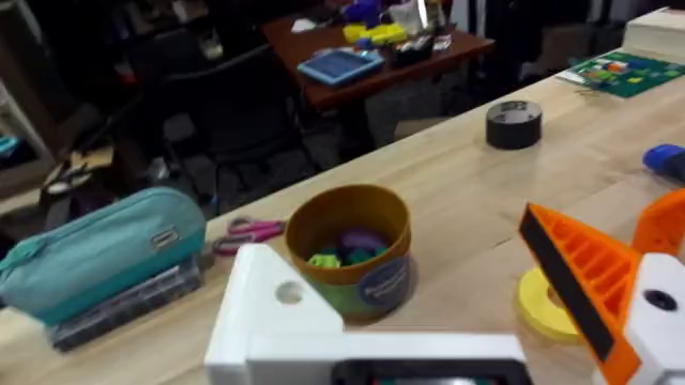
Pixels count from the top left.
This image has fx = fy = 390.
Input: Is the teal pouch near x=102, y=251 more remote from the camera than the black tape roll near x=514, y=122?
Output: No
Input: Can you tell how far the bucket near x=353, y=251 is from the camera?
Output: ~45.2 centimeters
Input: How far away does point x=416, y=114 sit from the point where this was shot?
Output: ~273.4 centimeters
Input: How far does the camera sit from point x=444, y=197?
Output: ~57.8 centimeters
